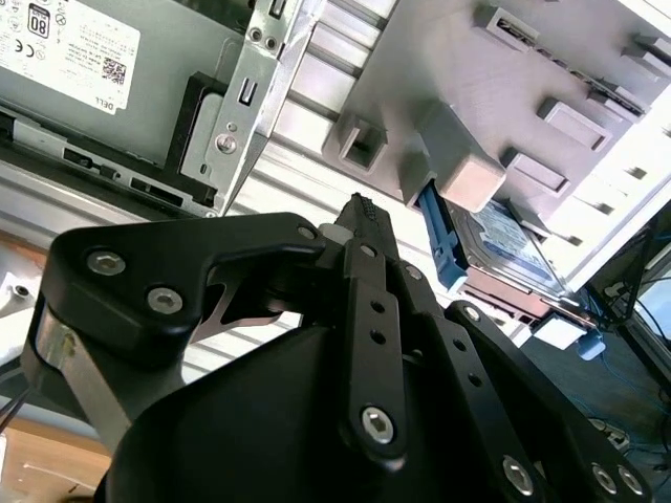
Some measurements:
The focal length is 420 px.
* **sensor-to-point column 414, row 187 distance:** 34.0 cm
* **point column 380, row 242 / point column 648, row 114 distance:** 33.7 cm
* **point column 164, row 174 camera range:** 20.7 cm
* **lens-to-point column 654, row 166 distance:** 36.2 cm
* **point column 164, row 174 ↔ point column 414, row 187 distance:** 20.2 cm
* **point column 202, row 240/point column 648, row 114 closer to camera:** point column 202, row 240
